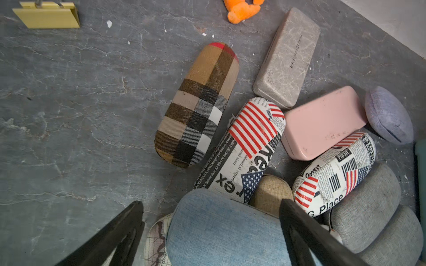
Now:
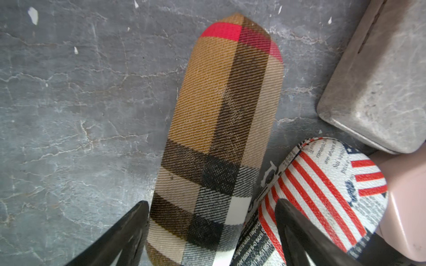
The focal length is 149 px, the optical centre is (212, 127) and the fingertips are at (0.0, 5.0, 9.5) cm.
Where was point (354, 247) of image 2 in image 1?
[273, 139]
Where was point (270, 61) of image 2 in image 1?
[234, 60]
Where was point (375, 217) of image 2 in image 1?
[280, 126]
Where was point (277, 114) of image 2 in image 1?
[234, 88]
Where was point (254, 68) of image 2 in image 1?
[228, 59]
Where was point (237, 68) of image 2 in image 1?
[221, 57]
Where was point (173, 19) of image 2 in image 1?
[183, 40]
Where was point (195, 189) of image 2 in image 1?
[196, 99]
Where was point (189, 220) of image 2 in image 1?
[190, 114]
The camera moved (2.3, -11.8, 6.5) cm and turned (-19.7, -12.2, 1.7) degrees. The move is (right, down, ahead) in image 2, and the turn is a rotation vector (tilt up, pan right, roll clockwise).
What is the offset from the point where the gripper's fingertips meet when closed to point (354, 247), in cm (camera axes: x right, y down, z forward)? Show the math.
Same point in image 1: (273, 139)
Lens distortion: small
Corrected for the turn = (273, 139) rotated by (19.7, 12.2, -1.7) degrees = (317, 82)
Parallax in y = 82 - 247 = -165 px
Pixels from centre = 82 - 127 = -45 px
Depth = (focal length * move down - pixels from centre * move ahead) / parallax = (149 * (-11.8) - (-45) * 6.5) / (-165) = (-1758.2 - (-292.5)) / (-165) = -1465.7 / (-165) = 8.9 cm
Right of the camera ~ 8.5 cm
Down from the camera ~ 6.8 cm
Offset = (right, down, depth) - fingertips = (8.5, 6.8, 8.9) - (0.0, 5.0, 9.5) = (8.5, 1.8, -0.6) cm
Between the fingers? no
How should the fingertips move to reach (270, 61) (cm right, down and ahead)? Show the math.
Same point in image 1: (234, 60)
Lens distortion: small, but non-square pixels can throw off triangulation
Depth ~ 7.8 cm
Right of the camera ~ 3.0 cm
Down from the camera ~ -3.2 cm
Offset = (right, down, depth) - fingertips = (3.0, -3.2, 7.8) - (0.0, 5.0, 9.5) = (3.0, -8.2, -1.7) cm
Between the fingers? no
